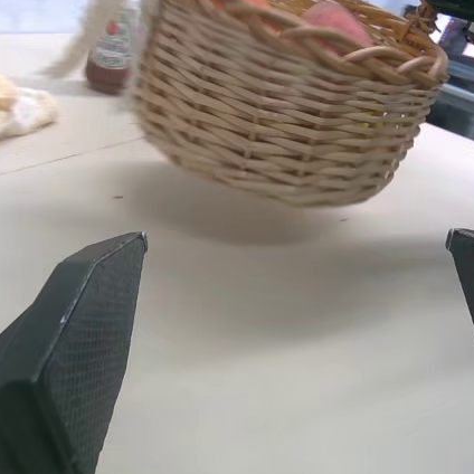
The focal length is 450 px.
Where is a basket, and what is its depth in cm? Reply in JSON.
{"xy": [268, 105], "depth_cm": 22.6}
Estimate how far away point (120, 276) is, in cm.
8.5
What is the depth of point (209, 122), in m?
0.24
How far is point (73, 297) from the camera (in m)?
0.07
